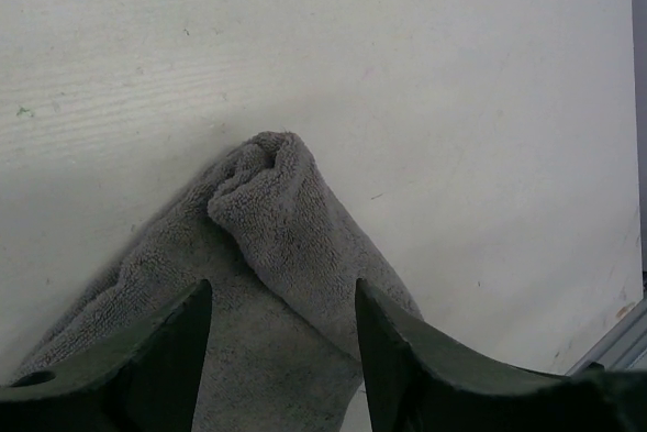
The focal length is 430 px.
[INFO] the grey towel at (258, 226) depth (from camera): 206 mm
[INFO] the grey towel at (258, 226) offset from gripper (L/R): left by 15 mm
